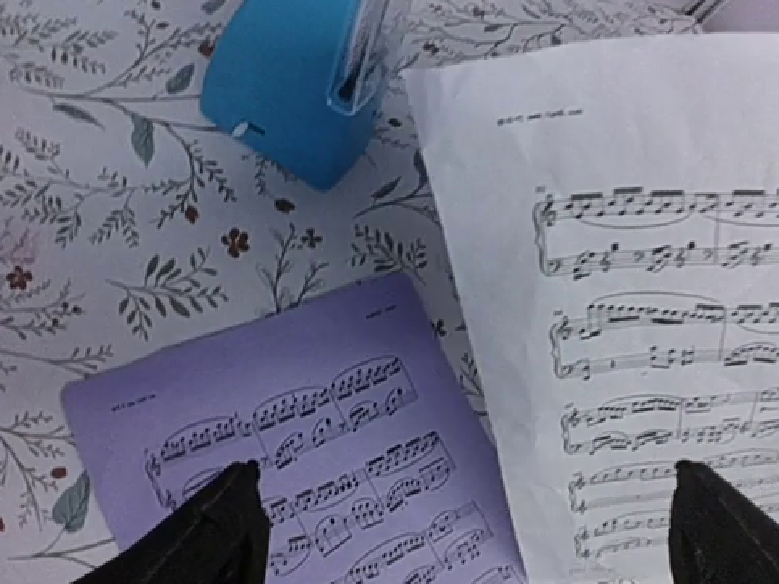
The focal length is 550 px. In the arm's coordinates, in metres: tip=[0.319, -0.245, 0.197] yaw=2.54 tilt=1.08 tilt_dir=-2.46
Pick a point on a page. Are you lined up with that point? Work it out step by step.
Page: pixel (716, 236)
Where the gripper would land if lowered straight down: (285, 506)
Gap right in the image ≈ 0.079 m
Gap up in the image ≈ 0.071 m
Image right, in the arm's axes = (cos(yaw), sin(yaw)) = (cos(2.54), sin(2.54)) = (-0.824, 0.566)
Image up, in the arm's axes = (-sin(yaw), cos(yaw)) = (-0.566, -0.824)
Move = gap right · image right + gap up · image up = 0.079 · (-0.824, 0.566) + 0.071 · (-0.566, -0.824) = (-0.105, -0.014) m
New position = tip + move = (0.319, -0.245) + (-0.105, -0.014) = (0.214, -0.259) m
Distance to move = √((-0.105)² + (-0.014)²) = 0.106 m
Lined up (within 0.02 m)? 0.106 ≥ 0.02, so no
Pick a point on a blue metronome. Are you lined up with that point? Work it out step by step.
Blue metronome: pixel (304, 62)
Where the gripper would land if lowered straight down: (285, 506)
Gap right in the image ≈ -0.038 m, ignoring height (the point only appears right of the landing spot because of the viewpoint)
Gap up in the image ≈ 0.211 m
Image right, in the arm's axes = (cos(yaw), sin(yaw)) = (cos(2.54), sin(2.54)) = (-0.824, 0.566)
Image up, in the arm's axes = (-sin(yaw), cos(yaw)) = (-0.566, -0.824)
Move = gap right · image right + gap up · image up = -0.038 · (-0.824, 0.566) + 0.211 · (-0.566, -0.824) = (-0.088, -0.195) m
New position = tip + move = (0.319, -0.245) + (-0.088, -0.195) = (0.231, -0.440) m
Distance to move = √((-0.088)² + (-0.195)²) = 0.214 m
Lined up (within 0.02 m)? 0.214 ≥ 0.02, so no
